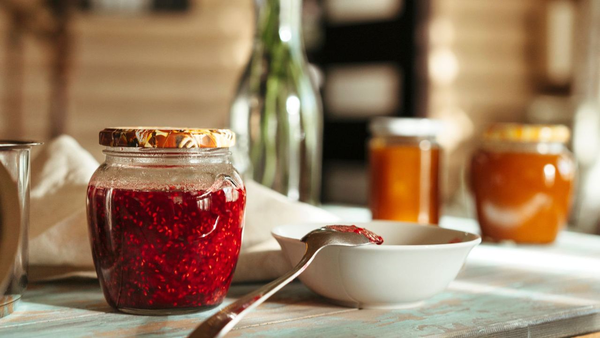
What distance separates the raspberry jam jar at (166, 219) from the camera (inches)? It's roughly 23.7 inches from the lens.
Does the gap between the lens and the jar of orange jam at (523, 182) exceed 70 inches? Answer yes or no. No
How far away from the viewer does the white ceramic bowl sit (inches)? Estimated at 24.6 inches.
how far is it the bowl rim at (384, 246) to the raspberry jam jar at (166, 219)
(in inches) 5.4 inches
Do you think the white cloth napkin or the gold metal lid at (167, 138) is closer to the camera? The nearer one is the gold metal lid.
